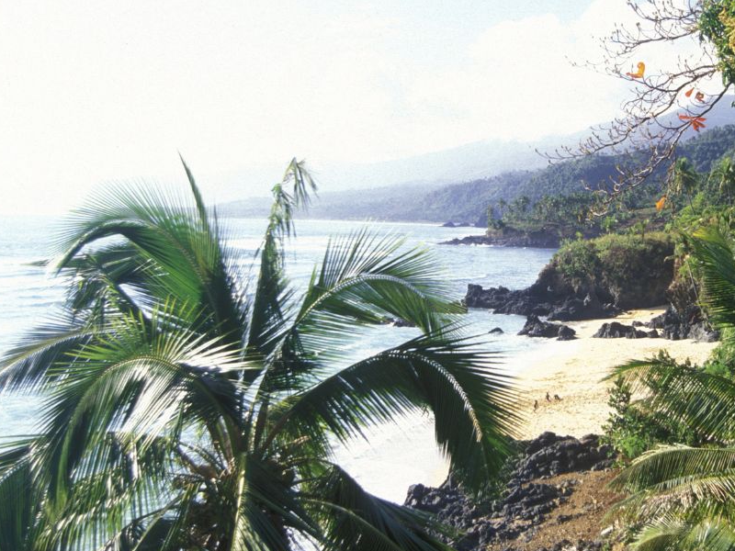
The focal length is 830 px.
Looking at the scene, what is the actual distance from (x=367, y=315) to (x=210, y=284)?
1.09 metres

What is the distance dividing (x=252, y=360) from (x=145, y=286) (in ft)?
4.89

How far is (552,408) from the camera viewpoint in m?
20.6

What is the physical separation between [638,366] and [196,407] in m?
3.19

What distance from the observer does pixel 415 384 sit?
5.32 meters

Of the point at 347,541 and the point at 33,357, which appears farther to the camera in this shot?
the point at 33,357

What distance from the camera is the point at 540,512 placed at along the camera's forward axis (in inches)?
508

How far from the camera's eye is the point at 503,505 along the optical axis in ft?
45.1

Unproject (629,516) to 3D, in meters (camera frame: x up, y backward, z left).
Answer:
(-2.14, -7.12, -2.32)

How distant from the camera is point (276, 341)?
19.0ft

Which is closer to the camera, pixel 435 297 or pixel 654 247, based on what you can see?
pixel 435 297

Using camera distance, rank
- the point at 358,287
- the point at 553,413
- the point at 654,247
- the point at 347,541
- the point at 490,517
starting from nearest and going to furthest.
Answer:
1. the point at 347,541
2. the point at 358,287
3. the point at 490,517
4. the point at 553,413
5. the point at 654,247

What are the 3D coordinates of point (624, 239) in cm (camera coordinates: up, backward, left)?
(185, -4096, -1308)

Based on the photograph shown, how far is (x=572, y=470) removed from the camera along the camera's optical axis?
14.9 metres

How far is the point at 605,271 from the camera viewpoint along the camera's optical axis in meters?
41.2

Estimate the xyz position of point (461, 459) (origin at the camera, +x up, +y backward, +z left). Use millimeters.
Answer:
(-1167, -5207, -599)

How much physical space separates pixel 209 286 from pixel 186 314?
24 cm

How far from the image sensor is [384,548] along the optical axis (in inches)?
189

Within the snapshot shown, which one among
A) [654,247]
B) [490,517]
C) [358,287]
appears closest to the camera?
[358,287]

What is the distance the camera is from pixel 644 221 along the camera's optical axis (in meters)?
45.8

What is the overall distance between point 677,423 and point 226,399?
12.7ft

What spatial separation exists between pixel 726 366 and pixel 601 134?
6371 mm
